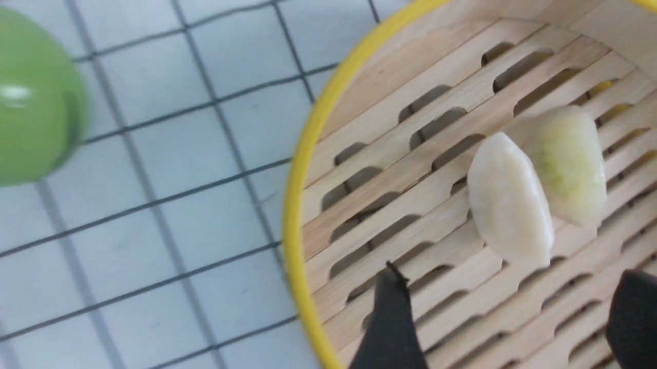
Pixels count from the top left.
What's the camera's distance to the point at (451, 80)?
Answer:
227 mm.
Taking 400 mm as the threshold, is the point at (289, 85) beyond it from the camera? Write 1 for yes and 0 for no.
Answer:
0
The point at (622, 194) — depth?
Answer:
237 mm.
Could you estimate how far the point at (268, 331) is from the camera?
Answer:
245 mm.
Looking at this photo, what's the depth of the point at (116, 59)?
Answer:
243 mm.
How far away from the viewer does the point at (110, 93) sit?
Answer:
242 mm.
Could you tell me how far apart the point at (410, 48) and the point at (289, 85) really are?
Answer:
69 mm.
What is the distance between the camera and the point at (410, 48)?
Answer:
217 mm.
